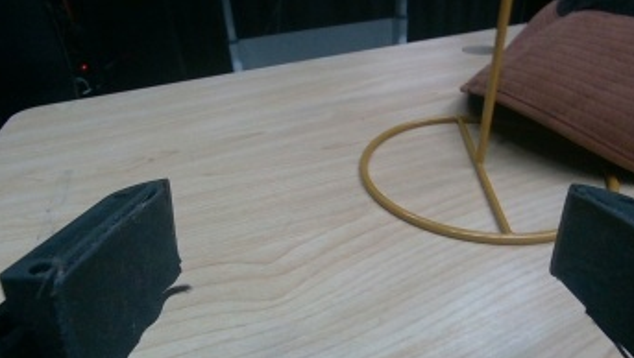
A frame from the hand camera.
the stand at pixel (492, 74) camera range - 23.4 centimeters
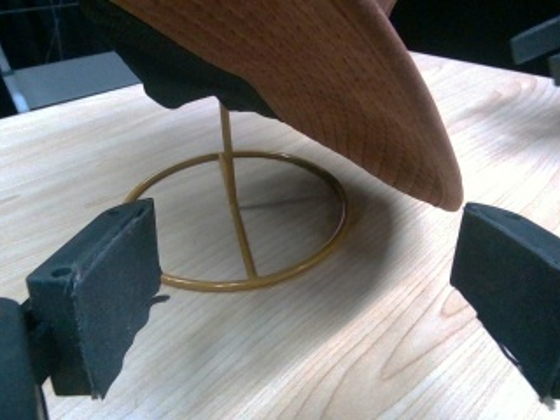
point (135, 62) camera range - 13.5 centimeters
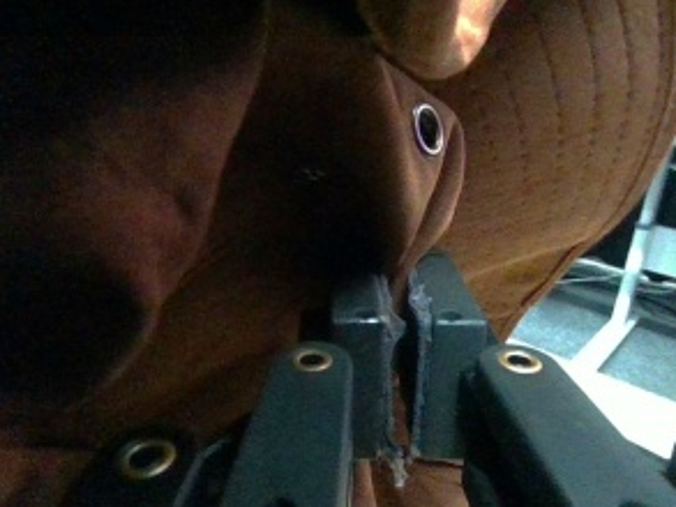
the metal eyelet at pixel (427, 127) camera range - 9.8 centimeters
